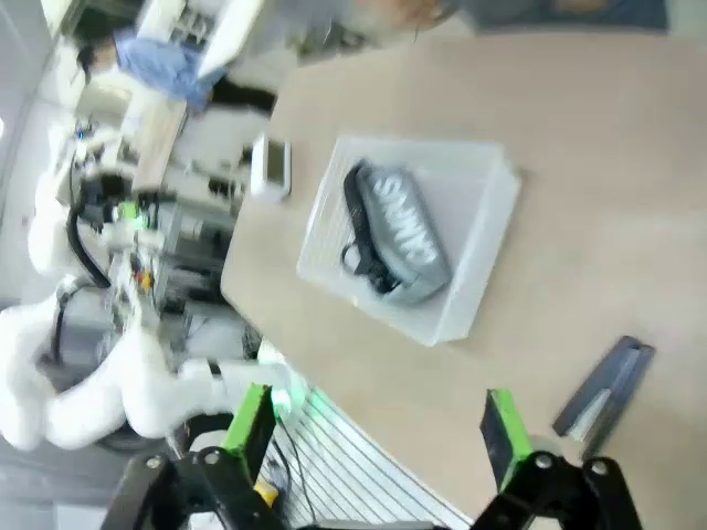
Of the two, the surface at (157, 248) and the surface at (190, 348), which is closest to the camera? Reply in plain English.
Comparing the surface at (157, 248) and the surface at (190, 348), the smaller distance from the camera belongs to the surface at (157, 248).

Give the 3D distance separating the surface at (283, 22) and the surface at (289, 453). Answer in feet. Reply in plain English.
From the surface at (283, 22) to the surface at (289, 453) it is 11.6 ft.

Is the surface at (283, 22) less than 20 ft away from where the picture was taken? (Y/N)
Y

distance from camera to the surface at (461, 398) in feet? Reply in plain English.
The surface at (461, 398) lies at roughly 1.4 ft from the camera.

